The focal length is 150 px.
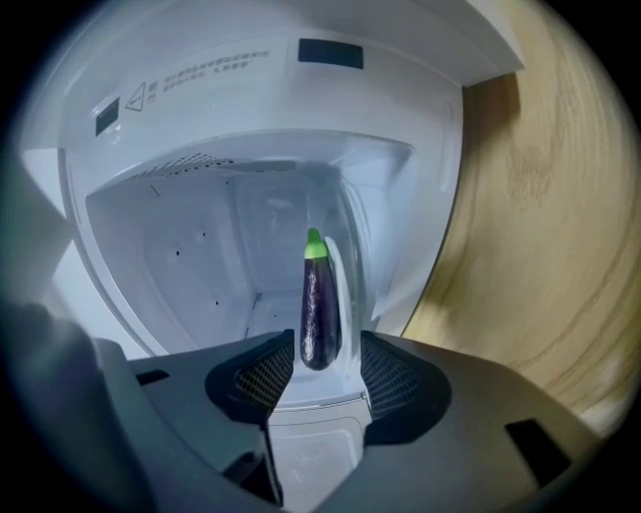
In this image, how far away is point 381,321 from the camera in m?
0.107

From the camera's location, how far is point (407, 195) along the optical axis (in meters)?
0.066

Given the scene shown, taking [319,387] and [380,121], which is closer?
[380,121]

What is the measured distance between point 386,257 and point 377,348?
5.7cm

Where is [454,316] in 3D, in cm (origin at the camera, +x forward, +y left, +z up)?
(8.3, -9.3, -4.3)

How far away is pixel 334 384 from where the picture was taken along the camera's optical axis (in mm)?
188

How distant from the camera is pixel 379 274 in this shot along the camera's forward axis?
3.99 inches

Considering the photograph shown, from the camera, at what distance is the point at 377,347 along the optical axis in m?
0.080

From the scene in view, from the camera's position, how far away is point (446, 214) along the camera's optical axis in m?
0.069

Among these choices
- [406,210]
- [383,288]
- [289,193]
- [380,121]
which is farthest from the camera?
[289,193]

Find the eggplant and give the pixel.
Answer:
(321,306)

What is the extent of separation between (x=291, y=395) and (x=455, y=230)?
274 mm

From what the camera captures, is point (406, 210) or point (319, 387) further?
point (319, 387)

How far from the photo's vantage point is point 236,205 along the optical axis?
23.7 centimetres

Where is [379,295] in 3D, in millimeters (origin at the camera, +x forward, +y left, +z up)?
(104, -40, -28)

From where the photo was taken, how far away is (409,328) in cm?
13.7

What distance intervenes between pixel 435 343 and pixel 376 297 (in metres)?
0.067

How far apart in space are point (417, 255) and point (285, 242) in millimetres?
248
